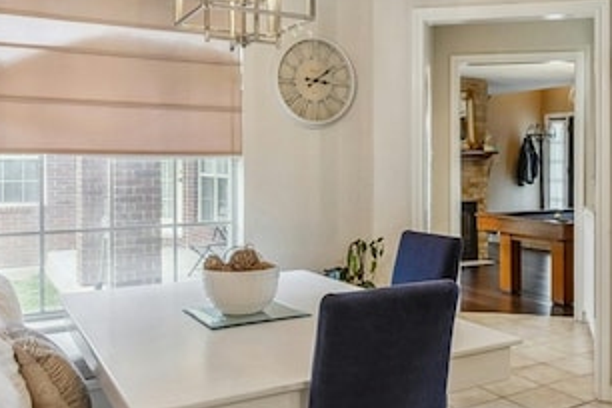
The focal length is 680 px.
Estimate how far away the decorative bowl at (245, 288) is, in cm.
235.0
